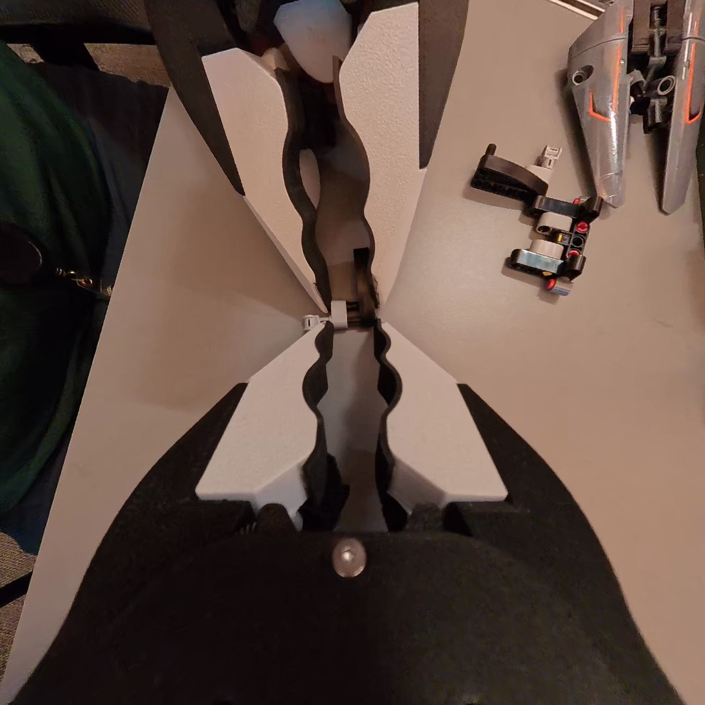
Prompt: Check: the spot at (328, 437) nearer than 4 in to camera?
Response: No

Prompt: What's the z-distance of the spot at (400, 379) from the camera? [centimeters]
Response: 9.5

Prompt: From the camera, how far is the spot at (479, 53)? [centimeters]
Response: 17.9

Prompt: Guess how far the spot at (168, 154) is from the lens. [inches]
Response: 7.2

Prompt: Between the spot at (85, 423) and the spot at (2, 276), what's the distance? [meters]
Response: 0.086

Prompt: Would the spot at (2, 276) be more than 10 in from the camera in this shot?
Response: No

